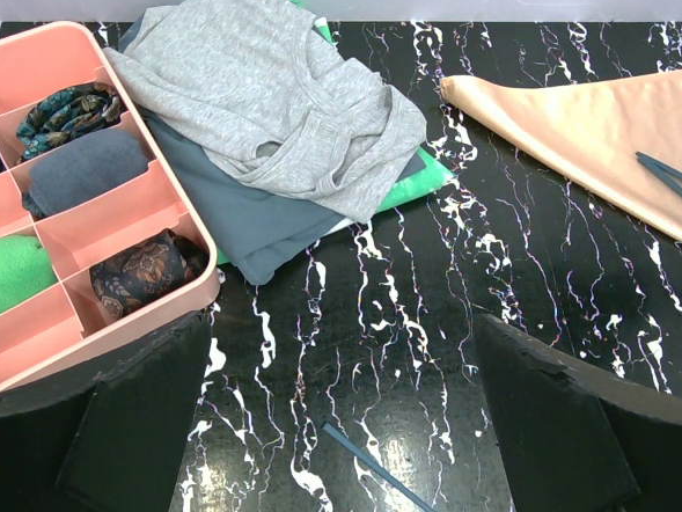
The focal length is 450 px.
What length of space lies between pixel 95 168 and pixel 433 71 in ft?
1.31

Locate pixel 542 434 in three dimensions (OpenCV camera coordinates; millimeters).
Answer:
(45, 40, 99)

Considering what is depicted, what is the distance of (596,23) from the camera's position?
616 millimetres

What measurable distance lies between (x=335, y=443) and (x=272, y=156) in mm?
265

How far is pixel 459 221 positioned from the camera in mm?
484

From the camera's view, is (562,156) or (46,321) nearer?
(46,321)

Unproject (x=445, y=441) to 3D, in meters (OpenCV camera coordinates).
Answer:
(0.094, 0.167, 0.399)

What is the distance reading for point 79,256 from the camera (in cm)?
43.1

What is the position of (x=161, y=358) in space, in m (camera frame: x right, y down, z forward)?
(-0.043, 0.024, 0.108)

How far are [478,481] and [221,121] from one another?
1.333 ft

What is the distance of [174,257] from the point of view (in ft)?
1.14

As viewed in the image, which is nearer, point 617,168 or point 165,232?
point 165,232

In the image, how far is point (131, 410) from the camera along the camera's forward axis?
0.303 feet

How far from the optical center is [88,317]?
36.3 cm

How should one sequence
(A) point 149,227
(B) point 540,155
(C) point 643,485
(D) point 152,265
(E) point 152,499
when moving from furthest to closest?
1. (B) point 540,155
2. (A) point 149,227
3. (D) point 152,265
4. (E) point 152,499
5. (C) point 643,485

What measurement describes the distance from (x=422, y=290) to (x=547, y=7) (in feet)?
1.42

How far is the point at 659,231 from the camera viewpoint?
1.637 feet

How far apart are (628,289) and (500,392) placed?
432mm

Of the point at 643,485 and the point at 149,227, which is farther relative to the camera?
the point at 149,227

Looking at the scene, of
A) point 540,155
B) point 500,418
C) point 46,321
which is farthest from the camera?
point 540,155

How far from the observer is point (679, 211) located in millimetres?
510

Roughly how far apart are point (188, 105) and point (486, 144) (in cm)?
32.9

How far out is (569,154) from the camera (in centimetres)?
52.0
